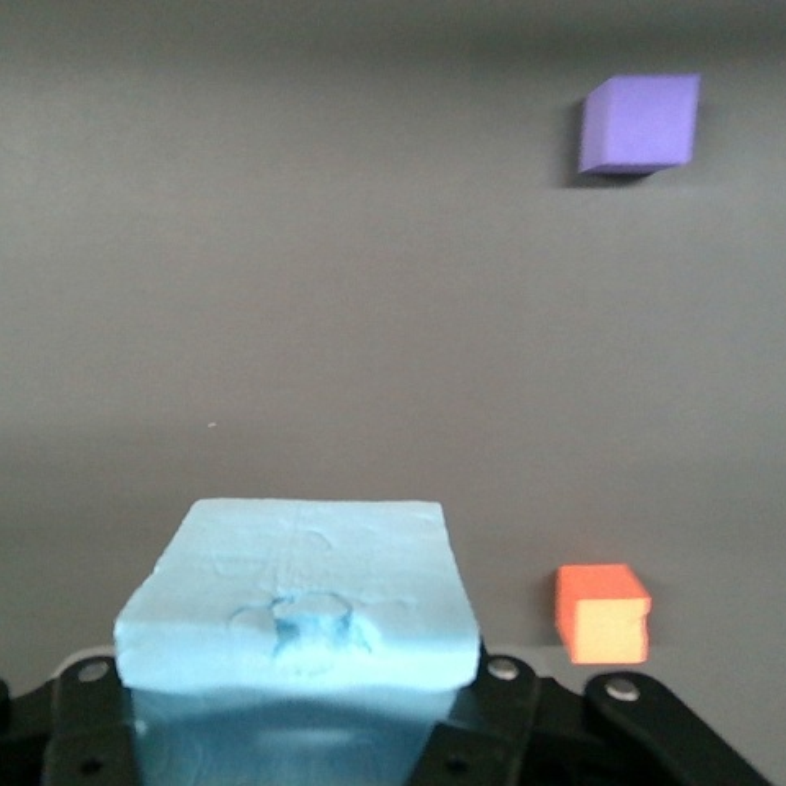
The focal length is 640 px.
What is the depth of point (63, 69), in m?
0.53
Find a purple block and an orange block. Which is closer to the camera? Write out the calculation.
Purple block: at (639, 118), depth ~ 45.3 cm
Orange block: at (603, 601), depth ~ 53.8 cm
Depths: 45.3 < 53.8
Answer: purple block
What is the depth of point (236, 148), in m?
0.53
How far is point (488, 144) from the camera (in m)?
0.52
